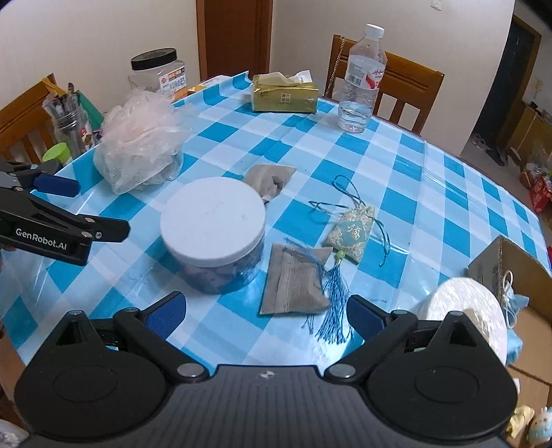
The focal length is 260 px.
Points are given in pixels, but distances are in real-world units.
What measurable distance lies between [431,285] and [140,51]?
53.56 inches

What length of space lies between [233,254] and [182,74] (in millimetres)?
418

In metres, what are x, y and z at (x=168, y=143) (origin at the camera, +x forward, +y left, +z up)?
(0.297, 0.129, 0.120)

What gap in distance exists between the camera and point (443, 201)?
1.168 feet

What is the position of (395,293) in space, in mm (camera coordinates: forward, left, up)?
(259, -143, -64)

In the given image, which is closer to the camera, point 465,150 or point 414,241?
point 414,241

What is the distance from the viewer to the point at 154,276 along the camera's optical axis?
0.26m

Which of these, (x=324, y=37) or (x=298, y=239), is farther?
(x=324, y=37)

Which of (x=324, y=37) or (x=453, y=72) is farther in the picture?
(x=324, y=37)

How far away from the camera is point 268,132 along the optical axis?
432 mm

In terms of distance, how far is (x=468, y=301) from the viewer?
0.488 ft

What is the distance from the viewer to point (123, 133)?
0.28m

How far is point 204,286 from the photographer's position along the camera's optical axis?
0.24 metres

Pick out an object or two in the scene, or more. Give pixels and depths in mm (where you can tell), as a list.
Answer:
- pen cup (69, 117): 282 mm
- water bottle (362, 76)
- cardboard box (500, 265)
- white paper roll (462, 303): 148 mm
- gold tissue pack (285, 93): 448 mm
- pale pink mesh bath puff (138, 138)

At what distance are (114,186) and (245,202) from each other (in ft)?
0.60

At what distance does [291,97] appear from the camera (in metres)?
0.45

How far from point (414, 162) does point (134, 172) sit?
0.47 m

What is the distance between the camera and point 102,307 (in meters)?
0.23
